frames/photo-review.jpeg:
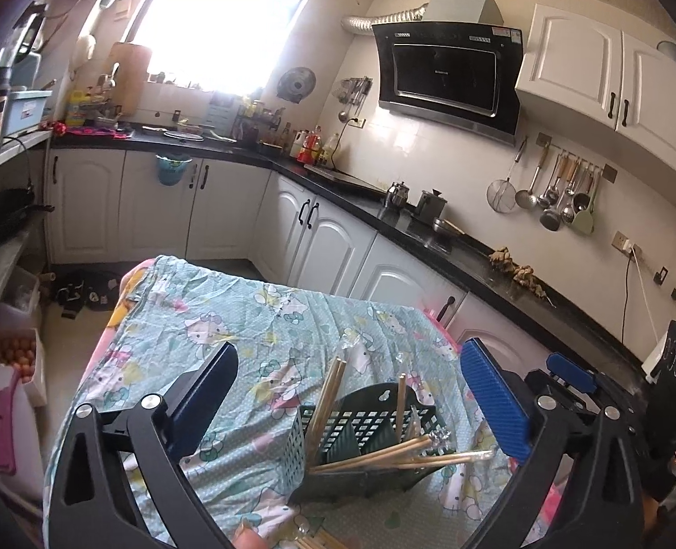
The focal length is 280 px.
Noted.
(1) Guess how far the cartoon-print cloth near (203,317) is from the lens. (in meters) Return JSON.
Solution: {"value_m": 0.5}
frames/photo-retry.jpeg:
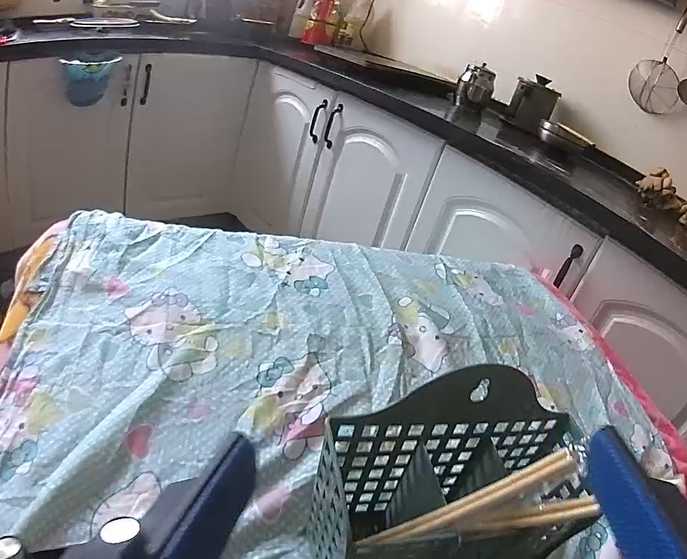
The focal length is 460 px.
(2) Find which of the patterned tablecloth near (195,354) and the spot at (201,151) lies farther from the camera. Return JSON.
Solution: {"value": "spot at (201,151)"}
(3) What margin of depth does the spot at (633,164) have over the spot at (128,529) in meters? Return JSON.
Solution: {"value_m": 1.0}
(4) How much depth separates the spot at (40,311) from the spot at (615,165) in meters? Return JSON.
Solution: {"value_m": 0.7}
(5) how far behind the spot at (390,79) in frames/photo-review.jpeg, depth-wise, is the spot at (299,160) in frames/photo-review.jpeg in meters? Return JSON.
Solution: {"value_m": 0.4}
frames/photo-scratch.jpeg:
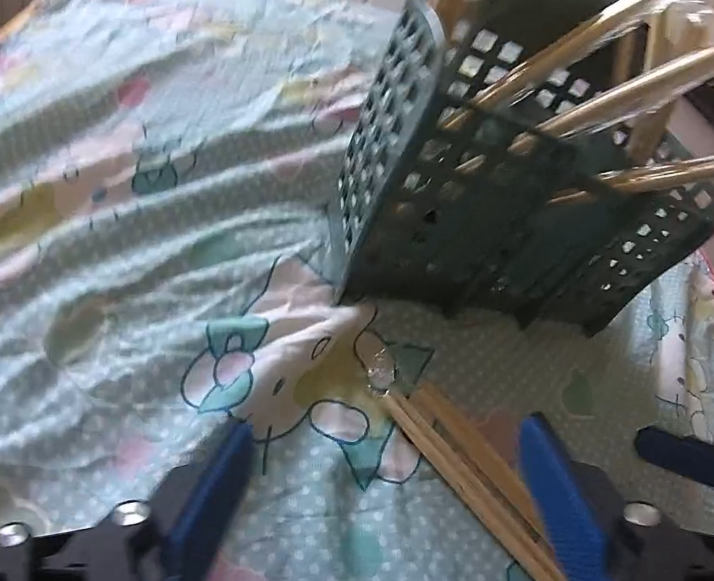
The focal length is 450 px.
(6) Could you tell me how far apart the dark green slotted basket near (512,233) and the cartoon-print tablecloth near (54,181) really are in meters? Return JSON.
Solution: {"value_m": 0.2}
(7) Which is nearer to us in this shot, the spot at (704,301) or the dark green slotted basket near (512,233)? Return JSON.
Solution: {"value": "dark green slotted basket near (512,233)"}
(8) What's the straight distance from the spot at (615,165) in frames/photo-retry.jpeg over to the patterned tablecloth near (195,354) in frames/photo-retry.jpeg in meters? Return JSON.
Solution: {"value_m": 1.2}
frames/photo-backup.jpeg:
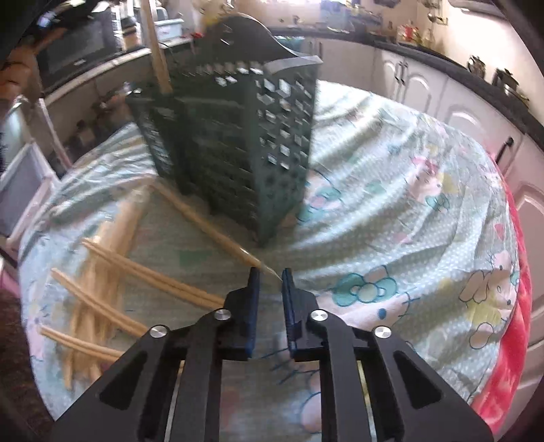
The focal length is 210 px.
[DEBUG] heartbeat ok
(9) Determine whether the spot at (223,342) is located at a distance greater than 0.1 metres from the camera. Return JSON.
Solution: {"value": false}
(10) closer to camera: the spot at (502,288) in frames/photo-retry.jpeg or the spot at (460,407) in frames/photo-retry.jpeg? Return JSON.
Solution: {"value": "spot at (460,407) in frames/photo-retry.jpeg"}
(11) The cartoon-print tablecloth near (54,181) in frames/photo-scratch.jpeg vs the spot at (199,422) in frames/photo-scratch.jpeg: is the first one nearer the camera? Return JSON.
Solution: {"value": false}
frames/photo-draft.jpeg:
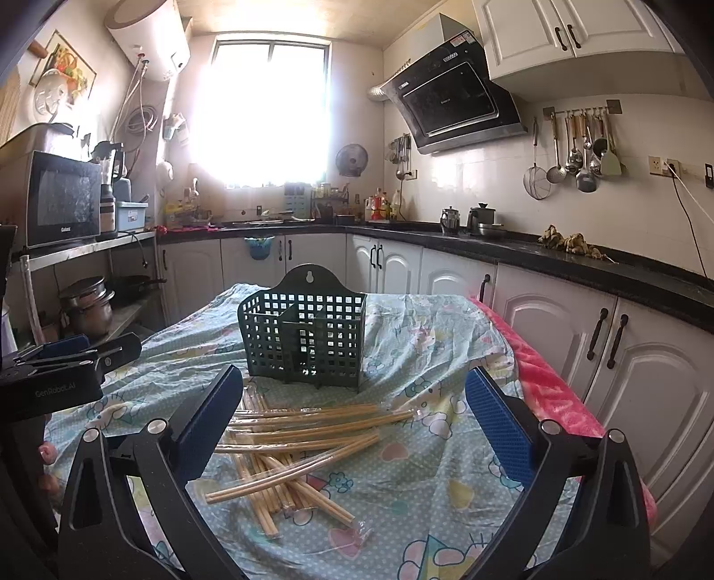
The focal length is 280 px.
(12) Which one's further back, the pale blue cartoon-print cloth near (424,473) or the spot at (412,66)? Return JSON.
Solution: {"value": "spot at (412,66)"}
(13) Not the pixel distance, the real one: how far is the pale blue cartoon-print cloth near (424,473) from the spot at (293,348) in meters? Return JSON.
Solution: {"value_m": 0.2}
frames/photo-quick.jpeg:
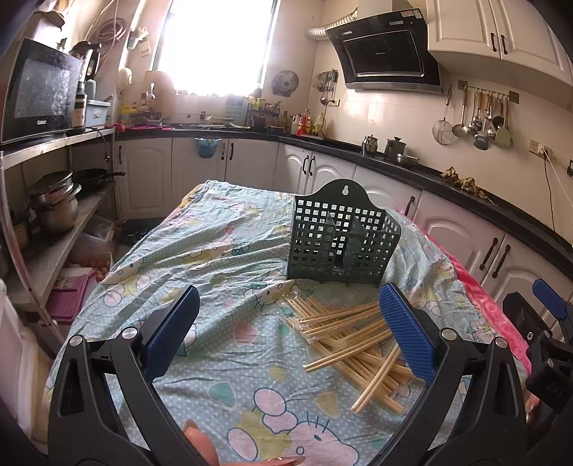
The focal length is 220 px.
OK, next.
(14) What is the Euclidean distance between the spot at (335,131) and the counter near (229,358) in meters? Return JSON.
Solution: {"value_m": 2.0}
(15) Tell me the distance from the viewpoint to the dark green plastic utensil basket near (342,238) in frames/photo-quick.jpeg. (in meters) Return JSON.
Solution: {"value_m": 0.3}
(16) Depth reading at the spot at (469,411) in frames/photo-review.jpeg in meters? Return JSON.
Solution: {"value_m": 0.5}
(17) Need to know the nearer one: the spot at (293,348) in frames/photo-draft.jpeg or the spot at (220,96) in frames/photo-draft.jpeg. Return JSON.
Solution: {"value": "spot at (293,348) in frames/photo-draft.jpeg"}
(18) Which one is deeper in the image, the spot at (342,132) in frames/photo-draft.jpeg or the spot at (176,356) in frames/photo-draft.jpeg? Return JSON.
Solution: {"value": "spot at (342,132) in frames/photo-draft.jpeg"}
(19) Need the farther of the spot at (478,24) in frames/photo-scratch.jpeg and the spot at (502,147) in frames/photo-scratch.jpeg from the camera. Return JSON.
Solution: {"value": "spot at (478,24) in frames/photo-scratch.jpeg"}
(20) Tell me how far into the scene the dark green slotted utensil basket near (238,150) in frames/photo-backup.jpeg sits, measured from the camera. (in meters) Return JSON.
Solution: {"value_m": 0.1}
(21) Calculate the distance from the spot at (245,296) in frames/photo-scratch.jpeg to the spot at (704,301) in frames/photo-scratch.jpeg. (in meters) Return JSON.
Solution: {"value_m": 0.4}
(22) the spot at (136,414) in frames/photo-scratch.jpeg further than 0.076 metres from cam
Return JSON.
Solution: {"value": true}
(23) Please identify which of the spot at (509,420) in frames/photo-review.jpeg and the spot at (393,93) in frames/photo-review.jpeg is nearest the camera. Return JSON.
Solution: {"value": "spot at (509,420) in frames/photo-review.jpeg"}
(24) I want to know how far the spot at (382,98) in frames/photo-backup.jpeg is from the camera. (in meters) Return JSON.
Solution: {"value_m": 0.4}
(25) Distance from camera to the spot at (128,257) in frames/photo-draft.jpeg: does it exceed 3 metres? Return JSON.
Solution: {"value": false}
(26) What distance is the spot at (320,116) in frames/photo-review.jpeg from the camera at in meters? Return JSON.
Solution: {"value_m": 1.9}
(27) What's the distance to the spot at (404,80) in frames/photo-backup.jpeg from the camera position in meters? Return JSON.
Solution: {"value_m": 0.7}
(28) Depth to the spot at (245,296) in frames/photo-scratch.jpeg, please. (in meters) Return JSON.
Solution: {"value_m": 0.2}
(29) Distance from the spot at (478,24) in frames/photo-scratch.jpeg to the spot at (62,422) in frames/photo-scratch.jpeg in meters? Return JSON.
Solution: {"value_m": 0.2}
